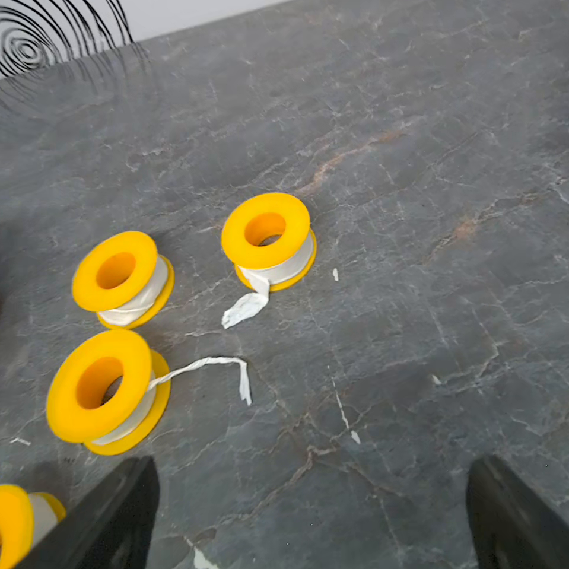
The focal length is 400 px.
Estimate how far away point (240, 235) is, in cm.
25.2
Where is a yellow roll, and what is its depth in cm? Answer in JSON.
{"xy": [110, 425], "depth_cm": 19.9}
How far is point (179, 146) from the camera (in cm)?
36.4
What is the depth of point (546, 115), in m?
0.287
